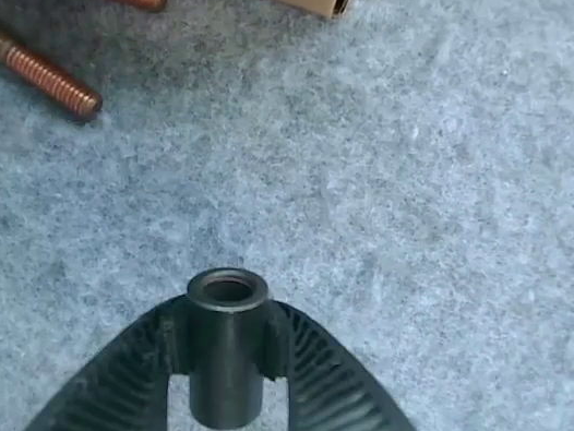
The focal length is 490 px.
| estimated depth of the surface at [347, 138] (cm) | 15.8 |
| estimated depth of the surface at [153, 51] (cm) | 15.5 |
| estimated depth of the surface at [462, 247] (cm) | 15.9 |
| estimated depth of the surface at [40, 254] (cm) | 15.0 |
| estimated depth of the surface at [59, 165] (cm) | 15.1 |
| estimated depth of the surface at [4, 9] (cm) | 15.3 |
